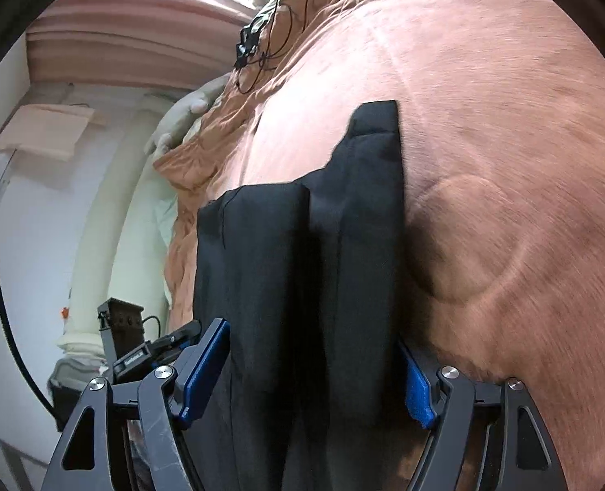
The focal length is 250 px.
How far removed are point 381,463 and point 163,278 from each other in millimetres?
1376

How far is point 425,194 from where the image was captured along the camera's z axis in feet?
0.327

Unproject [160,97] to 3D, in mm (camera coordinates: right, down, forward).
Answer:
(-1074, -1136, 1445)

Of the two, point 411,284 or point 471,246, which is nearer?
point 471,246

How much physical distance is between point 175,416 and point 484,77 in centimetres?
18.0

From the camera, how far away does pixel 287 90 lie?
34.8 centimetres

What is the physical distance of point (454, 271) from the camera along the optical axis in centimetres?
8.1

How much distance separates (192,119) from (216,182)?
1.983ft

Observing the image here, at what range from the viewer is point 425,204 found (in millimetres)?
99

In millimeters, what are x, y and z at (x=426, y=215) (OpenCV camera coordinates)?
(53, -13, 98)

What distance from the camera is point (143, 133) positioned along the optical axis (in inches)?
54.93

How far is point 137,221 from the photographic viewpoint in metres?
1.227

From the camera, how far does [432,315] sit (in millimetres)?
88

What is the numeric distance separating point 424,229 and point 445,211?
1.3 cm

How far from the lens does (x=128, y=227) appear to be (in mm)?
1206

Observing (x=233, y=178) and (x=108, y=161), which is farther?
(x=108, y=161)

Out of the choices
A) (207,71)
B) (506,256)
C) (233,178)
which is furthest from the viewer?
(207,71)
